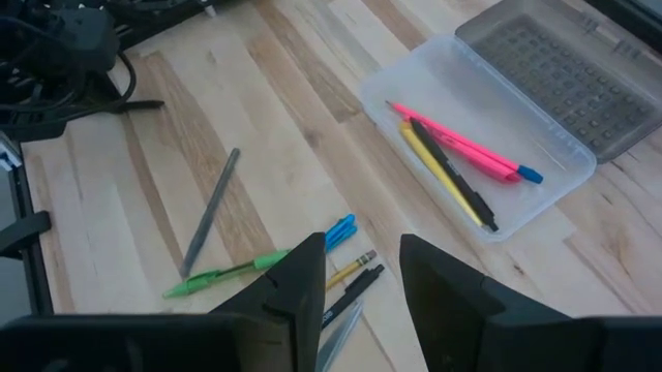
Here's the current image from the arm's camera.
Query: Give me the side offset to the yellow pen at pixel <440, 173>, measured from the fingertips.
A: right: 0.10 m
B: left: 0.10 m
Result: A
Query: How far ahead of the fingertips is the yellow pen at pixel <440, 173>, measured along the gripper's pointing direction?
A: 0.23 m
B: 0.15 m
Result: A
